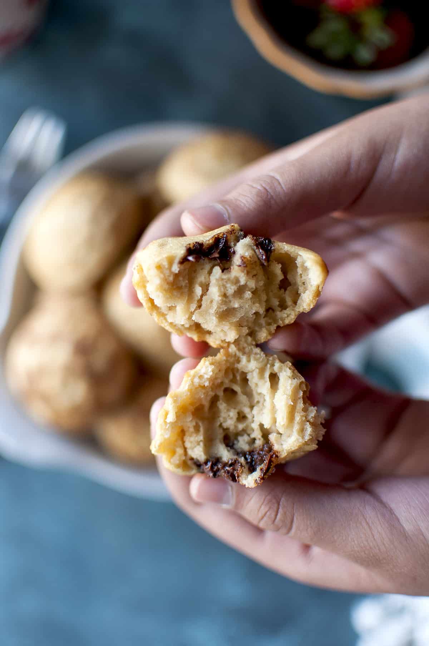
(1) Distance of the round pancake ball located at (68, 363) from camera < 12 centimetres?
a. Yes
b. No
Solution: b. No
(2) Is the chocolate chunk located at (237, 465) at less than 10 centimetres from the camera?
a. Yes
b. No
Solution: b. No
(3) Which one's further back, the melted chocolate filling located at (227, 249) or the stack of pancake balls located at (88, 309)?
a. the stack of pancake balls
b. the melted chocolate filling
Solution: a. the stack of pancake balls
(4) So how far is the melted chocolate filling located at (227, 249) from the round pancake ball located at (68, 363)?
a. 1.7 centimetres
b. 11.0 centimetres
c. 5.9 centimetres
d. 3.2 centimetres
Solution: b. 11.0 centimetres
